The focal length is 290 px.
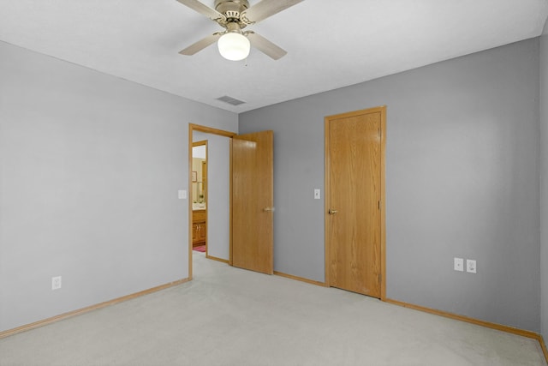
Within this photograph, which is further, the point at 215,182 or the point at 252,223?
the point at 215,182

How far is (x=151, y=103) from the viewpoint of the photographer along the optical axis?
3.52 meters

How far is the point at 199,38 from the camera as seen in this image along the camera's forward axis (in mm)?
2414

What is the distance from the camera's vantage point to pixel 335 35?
2350 millimetres

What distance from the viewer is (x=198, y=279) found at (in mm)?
3930

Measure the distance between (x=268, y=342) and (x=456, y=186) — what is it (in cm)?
220

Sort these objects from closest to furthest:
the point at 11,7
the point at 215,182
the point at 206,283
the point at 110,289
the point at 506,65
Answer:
1. the point at 11,7
2. the point at 506,65
3. the point at 110,289
4. the point at 206,283
5. the point at 215,182

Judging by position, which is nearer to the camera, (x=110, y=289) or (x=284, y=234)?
(x=110, y=289)

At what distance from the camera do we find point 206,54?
8.80 feet

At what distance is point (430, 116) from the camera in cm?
291

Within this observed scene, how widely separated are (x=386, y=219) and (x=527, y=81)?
1708mm

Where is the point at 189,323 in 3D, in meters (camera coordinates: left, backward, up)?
(0.77, -2.66, -1.28)

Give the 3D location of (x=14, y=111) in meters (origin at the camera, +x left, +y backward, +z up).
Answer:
(2.24, -2.52, 0.62)

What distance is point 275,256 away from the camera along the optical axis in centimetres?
418

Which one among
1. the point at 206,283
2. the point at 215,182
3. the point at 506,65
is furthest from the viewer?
the point at 215,182

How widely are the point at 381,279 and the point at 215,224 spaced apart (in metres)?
2.91

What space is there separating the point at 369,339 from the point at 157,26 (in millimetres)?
2990

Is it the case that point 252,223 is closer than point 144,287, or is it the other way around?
point 144,287

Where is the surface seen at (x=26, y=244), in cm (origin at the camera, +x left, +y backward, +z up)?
(217, -256, -54)

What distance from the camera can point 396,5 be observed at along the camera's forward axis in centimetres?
198

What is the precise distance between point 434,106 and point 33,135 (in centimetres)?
377

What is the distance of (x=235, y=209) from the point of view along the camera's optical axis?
4547 millimetres

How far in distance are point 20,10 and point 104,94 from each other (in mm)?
1089
